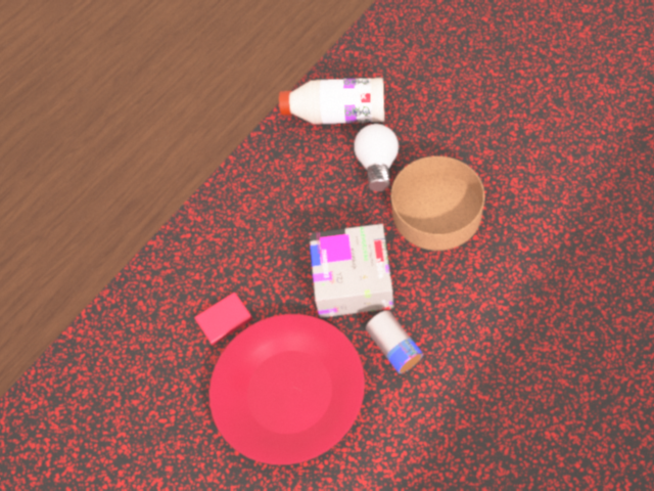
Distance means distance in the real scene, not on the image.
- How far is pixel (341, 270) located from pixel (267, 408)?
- 16.6 centimeters
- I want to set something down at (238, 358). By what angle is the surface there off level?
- 31 degrees
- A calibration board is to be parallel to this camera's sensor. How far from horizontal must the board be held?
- 29 degrees
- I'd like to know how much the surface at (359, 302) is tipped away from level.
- 90 degrees
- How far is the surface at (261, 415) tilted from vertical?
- 89 degrees
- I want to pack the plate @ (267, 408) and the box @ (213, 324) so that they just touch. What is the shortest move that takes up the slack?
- 2.2 centimeters
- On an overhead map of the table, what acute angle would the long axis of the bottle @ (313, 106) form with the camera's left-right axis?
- 1 degree
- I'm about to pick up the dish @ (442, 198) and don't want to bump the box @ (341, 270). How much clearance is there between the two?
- 2.4 centimeters
